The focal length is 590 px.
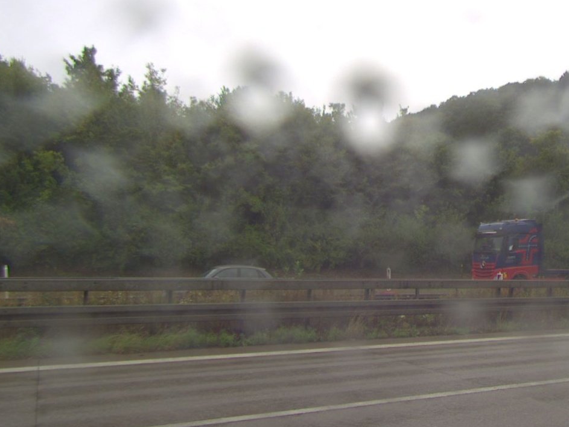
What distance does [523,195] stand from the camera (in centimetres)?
4901

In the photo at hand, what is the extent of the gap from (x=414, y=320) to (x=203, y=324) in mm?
4299

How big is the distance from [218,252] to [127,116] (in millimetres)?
11393

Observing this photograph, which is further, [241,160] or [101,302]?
[241,160]

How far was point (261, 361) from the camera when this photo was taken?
1083 cm

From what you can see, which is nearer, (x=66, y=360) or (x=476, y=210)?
(x=66, y=360)

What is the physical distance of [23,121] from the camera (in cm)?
3678

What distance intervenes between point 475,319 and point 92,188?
85.1 ft

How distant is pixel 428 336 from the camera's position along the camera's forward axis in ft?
35.1

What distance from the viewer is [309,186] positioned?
4119 cm

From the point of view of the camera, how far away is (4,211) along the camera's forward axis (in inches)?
1302

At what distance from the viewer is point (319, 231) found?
39967mm

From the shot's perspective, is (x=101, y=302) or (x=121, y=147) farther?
(x=121, y=147)

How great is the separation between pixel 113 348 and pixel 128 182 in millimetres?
26106

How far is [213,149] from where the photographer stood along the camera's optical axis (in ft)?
129

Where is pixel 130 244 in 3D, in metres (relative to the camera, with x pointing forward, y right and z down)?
(33.64, -8.04, 1.66)

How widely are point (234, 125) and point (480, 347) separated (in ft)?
111

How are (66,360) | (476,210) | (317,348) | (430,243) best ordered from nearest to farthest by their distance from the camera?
(66,360) < (317,348) < (430,243) < (476,210)

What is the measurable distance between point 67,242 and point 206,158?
31.8 ft

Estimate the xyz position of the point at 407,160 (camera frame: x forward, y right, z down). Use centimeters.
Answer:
(4583, 961, -399)

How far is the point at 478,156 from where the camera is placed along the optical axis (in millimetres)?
45735

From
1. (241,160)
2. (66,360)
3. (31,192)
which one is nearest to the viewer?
(66,360)

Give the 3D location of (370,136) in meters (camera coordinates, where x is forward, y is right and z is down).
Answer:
(44.05, 6.46, -5.48)
